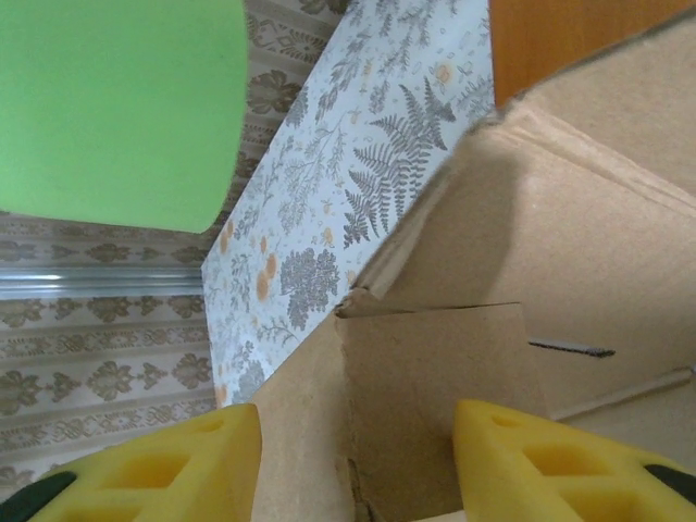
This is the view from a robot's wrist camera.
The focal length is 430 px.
To list the green cup located at (x=120, y=109) ahead of the orange-brown packet located at (x=567, y=33) when naming things across the image from one edge to the other, which edge, left or right, do you begin at? Answer: left
To push the green cup located at (x=120, y=109) away from the orange-brown packet located at (x=567, y=33), which side of the green cup located at (x=120, y=109) does my hand go on, right or left, from the camera's view? Answer: right
Would the green cup located at (x=120, y=109) need a longer hook than the orange-brown packet located at (x=567, y=33) to pull it in to the camera? Answer: no
If a cord tied at the lens exactly reached the green cup located at (x=120, y=109), would it be too short for the orange-brown packet located at (x=567, y=33)? Answer: yes
